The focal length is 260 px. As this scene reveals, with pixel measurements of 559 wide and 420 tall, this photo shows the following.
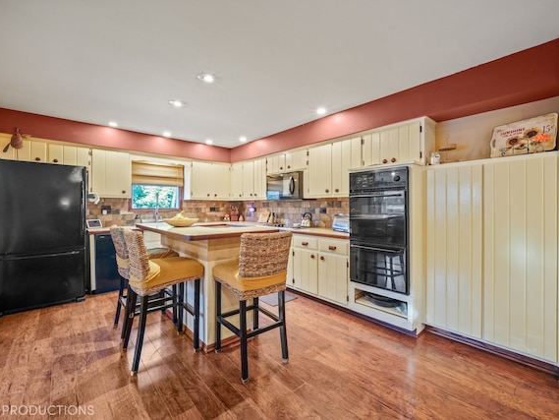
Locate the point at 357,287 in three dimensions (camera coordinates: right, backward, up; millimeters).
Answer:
(879, -2972, -880)

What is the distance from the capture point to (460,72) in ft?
8.10

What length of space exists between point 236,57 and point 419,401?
9.51 ft

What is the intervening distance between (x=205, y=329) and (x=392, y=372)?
1.54m

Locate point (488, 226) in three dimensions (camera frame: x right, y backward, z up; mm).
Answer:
(1825, -2293, -146)

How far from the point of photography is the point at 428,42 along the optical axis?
203 centimetres

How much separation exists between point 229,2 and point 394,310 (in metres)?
3.00

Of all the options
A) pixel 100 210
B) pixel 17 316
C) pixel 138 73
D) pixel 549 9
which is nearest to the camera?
pixel 549 9

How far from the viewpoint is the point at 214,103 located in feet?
10.5

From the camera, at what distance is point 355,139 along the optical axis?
3.39 metres

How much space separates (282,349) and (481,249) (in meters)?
1.94

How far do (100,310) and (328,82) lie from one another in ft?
12.1

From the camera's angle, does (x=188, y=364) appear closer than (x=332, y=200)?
Yes

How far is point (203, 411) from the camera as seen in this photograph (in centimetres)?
160

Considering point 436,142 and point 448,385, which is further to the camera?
point 436,142

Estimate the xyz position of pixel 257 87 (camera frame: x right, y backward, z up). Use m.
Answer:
(-0.23, -2.77, 1.30)

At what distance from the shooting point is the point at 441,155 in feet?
9.60

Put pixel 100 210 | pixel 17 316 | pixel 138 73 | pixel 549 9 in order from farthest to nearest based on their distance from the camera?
pixel 100 210, pixel 17 316, pixel 138 73, pixel 549 9

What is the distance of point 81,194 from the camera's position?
134 inches

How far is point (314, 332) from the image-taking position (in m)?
2.63

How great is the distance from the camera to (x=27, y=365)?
203cm

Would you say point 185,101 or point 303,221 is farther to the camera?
point 303,221

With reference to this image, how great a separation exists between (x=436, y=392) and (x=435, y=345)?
72 centimetres
